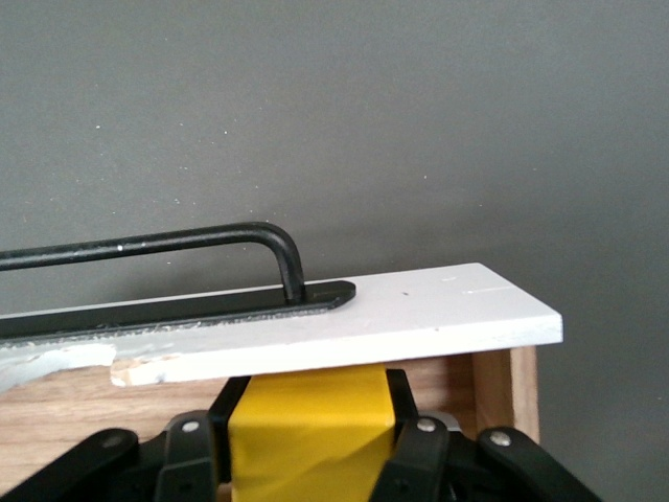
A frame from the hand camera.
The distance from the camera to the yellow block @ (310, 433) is 112mm.
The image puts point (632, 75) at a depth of 286mm.
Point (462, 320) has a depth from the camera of 123mm.
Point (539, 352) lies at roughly 322mm from the camera.
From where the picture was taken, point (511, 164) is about 296mm away.
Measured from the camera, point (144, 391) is 196mm away.
